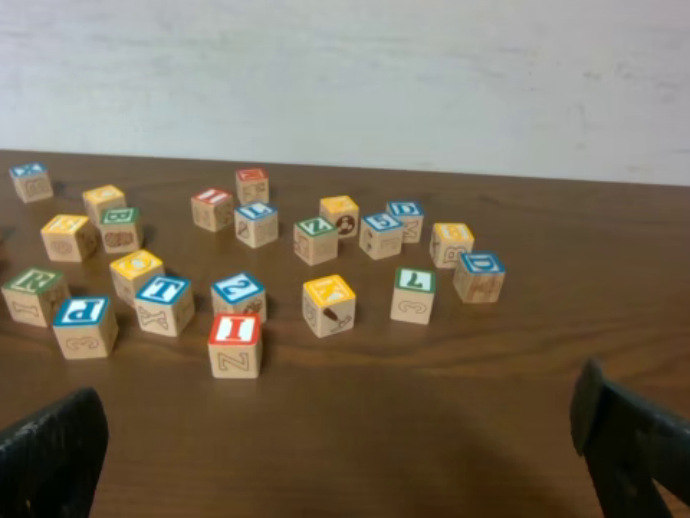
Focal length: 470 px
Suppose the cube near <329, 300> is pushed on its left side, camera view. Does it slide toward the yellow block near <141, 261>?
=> no
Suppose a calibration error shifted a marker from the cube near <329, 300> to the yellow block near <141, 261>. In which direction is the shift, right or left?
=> left
